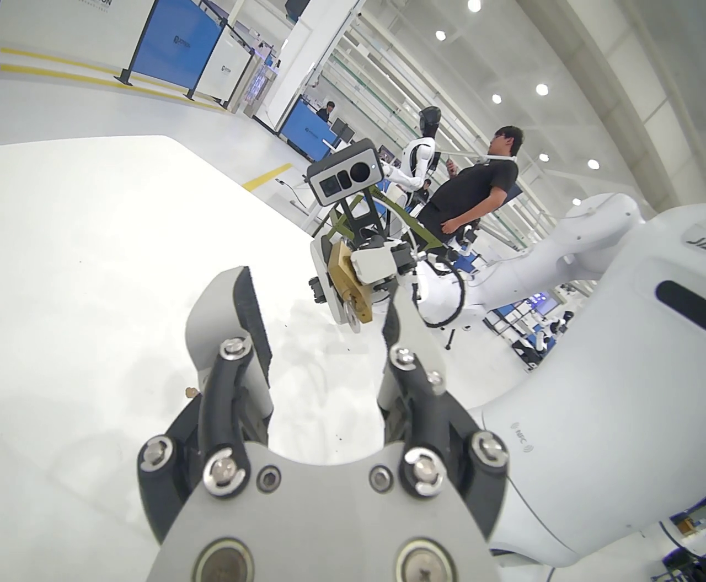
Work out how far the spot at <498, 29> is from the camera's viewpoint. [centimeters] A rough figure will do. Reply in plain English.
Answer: Somewhere near 328 cm.
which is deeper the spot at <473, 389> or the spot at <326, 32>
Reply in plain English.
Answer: I think the spot at <326, 32>.
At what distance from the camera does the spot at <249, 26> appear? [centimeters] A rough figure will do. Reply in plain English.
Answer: I'd estimate 448 cm.
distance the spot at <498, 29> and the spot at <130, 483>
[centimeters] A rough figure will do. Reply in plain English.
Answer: Around 545 cm.
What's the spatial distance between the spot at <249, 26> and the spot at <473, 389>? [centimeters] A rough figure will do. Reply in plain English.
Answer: 684 cm or so.
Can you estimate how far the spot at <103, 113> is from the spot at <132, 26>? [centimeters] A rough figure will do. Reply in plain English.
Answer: It comes to 116 cm.
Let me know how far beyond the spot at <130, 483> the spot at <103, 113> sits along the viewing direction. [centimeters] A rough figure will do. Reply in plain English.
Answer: About 164 cm further away.
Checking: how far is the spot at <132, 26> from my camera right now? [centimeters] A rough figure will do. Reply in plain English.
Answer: Close to 211 cm.
